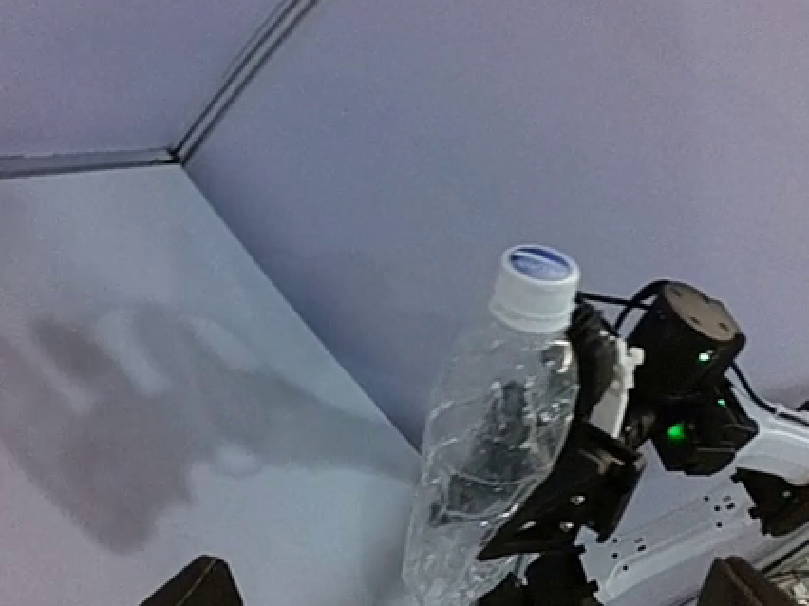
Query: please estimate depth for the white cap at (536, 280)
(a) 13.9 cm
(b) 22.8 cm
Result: b
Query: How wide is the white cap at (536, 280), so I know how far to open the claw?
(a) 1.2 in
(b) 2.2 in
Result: a
